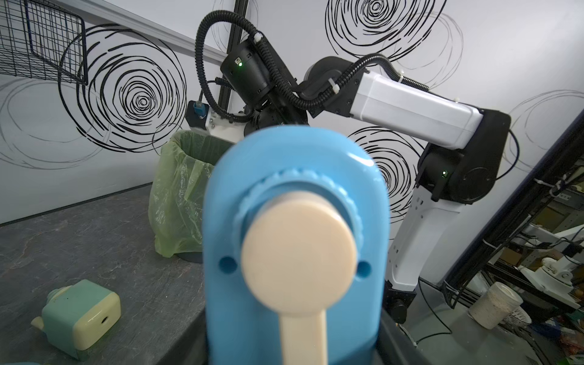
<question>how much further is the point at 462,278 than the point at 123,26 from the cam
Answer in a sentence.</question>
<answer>The depth of the point at 462,278 minus the depth of the point at 123,26 comes out to 18.9 centimeters.</answer>
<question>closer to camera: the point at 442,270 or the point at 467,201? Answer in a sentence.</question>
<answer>Looking at the point at 442,270 and the point at 467,201, the camera sits closer to the point at 467,201.</answer>
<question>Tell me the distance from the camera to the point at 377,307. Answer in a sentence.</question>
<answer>The point at 377,307 appears at a camera distance of 6.4 centimeters.</answer>
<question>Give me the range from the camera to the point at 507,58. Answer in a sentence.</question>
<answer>In camera coordinates, the point at 507,58 has a depth of 51.6 centimeters.</answer>
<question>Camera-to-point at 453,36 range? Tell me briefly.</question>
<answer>The point at 453,36 sits 54.5 centimeters from the camera.</answer>
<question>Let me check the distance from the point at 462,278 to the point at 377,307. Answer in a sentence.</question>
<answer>In the real scene, the point at 462,278 and the point at 377,307 are separated by 83.9 centimeters, point to point.</answer>
